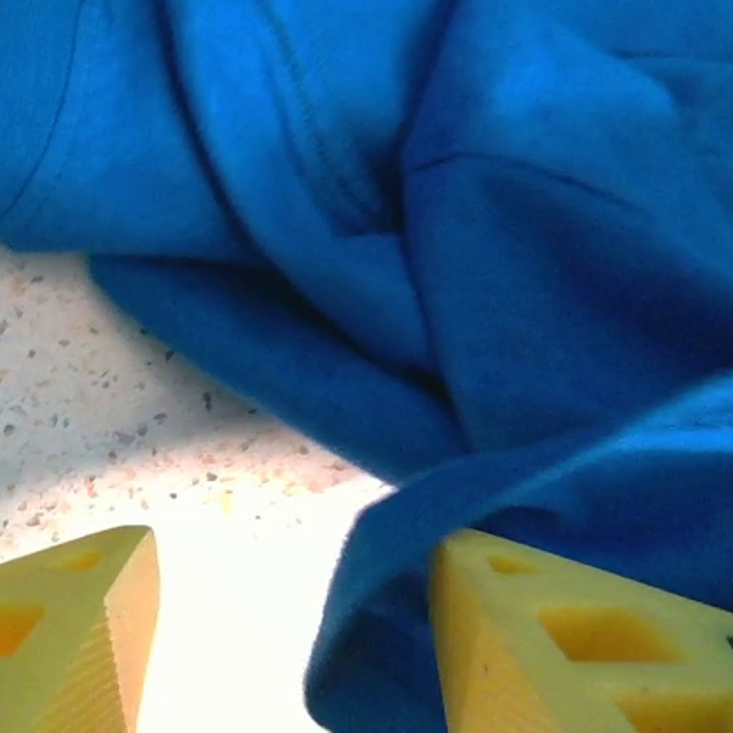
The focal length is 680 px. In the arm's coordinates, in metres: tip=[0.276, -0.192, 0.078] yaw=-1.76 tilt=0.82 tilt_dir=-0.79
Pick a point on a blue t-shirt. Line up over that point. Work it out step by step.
Blue t-shirt: pixel (467, 174)
Going straight down, the gripper lands at: (292, 562)
Gap right in the picture ≈ 0.058 m
Gap up in the picture ≈ 0.074 m
Picture right, in the arm's axes = (cos(yaw), sin(yaw)) = (cos(-1.76), sin(-1.76)) = (-0.188, -0.982)
Picture up, in the arm's axes = (-sin(yaw), cos(yaw)) = (0.982, -0.188)
Move = gap right × picture right + gap up × picture up = 0.058 × (-0.188, -0.982) + 0.074 × (0.982, -0.188) = (0.062, -0.071) m
Goal = tip + move = (0.276, -0.192) + (0.062, -0.071) = (0.338, -0.263) m
Distance to move = √(0.062² + (-0.071)²) = 0.094 m
Already lined up (within 0.02 m)? 0.094 ≥ 0.02, so no
